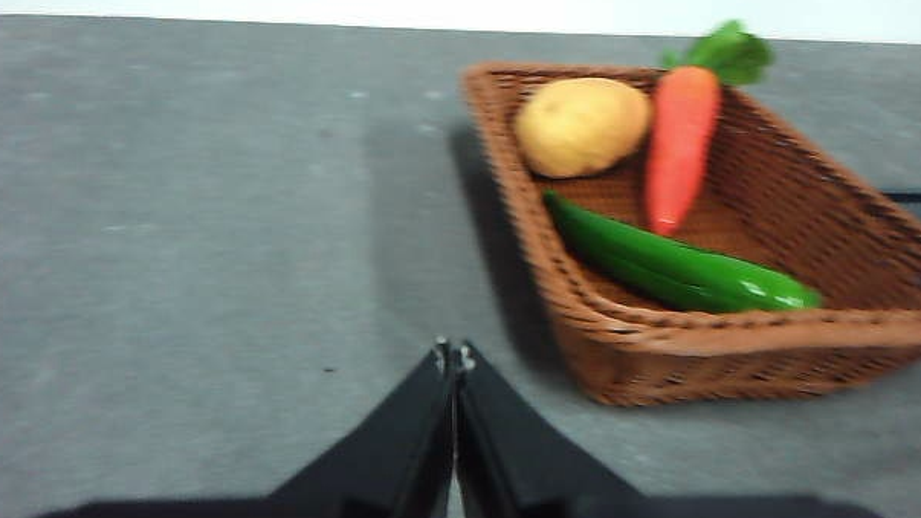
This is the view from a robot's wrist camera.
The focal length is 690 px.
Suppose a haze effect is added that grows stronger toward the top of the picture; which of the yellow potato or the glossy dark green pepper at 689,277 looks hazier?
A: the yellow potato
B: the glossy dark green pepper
A
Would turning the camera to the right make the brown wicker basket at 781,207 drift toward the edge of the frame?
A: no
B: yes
A
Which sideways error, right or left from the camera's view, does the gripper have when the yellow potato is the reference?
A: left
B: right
A
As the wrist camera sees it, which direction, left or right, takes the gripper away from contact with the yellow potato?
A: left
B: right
A
